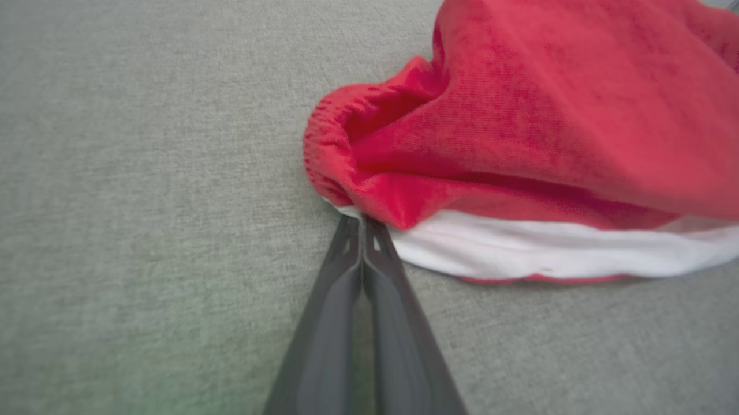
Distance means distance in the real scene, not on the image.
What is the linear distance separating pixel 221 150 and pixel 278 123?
1.03 inches

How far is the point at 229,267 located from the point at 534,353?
10.3 cm

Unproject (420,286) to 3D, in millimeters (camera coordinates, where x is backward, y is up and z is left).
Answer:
(-97, -29, -17)

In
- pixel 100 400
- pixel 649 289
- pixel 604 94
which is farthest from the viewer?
pixel 649 289

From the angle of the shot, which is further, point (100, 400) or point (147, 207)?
point (147, 207)

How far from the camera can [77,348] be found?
7.1 centimetres

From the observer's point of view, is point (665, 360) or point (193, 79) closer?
point (665, 360)

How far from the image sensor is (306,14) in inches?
7.14

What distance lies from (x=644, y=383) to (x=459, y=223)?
8.5 centimetres

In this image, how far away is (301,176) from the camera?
110 mm

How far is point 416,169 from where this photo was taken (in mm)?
94

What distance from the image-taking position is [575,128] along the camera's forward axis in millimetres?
76

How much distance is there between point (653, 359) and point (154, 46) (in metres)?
0.26

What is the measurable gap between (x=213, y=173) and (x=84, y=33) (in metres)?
0.13

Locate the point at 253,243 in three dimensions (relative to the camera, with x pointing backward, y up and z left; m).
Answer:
(-0.094, -0.014, 0.039)

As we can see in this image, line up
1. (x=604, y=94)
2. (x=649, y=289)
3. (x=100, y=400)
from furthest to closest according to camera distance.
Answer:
(x=649, y=289) → (x=604, y=94) → (x=100, y=400)

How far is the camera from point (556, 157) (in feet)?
0.26

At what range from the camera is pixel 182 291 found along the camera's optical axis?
0.272ft

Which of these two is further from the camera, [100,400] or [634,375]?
[634,375]

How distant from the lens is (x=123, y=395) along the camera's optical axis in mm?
69

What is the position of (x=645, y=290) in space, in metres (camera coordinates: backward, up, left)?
(-0.111, -0.037, -0.114)

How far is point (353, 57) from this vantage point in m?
0.16

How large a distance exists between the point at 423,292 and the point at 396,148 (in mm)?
49
